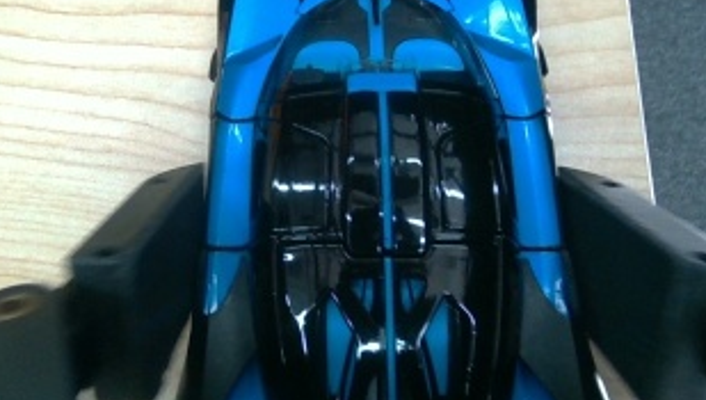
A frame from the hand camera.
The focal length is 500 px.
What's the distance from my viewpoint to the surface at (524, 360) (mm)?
73 mm.

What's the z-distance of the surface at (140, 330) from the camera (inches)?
2.5 in.

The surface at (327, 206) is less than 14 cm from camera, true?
Yes.

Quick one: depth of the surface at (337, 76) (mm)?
85 mm.

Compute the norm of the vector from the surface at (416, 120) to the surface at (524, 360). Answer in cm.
4.0 cm.

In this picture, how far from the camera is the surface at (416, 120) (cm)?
8.3 cm.

